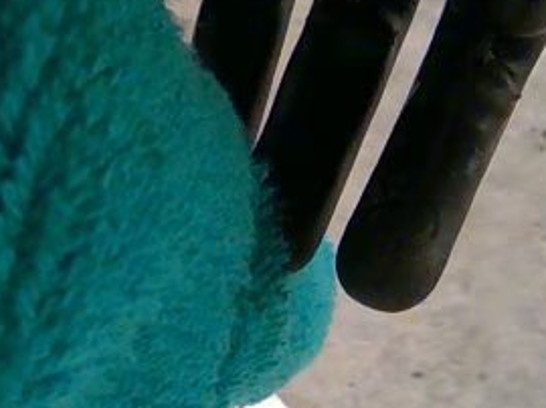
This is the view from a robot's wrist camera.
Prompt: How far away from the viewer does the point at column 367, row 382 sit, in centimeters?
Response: 48.0 cm

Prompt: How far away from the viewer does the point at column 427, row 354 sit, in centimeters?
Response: 47.7 cm

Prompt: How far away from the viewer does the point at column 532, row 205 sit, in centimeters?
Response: 46.7 cm

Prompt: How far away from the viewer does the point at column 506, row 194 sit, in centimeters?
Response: 46.7 cm

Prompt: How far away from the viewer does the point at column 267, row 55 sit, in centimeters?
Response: 14.9 cm

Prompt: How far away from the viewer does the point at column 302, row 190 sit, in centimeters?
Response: 13.9 cm

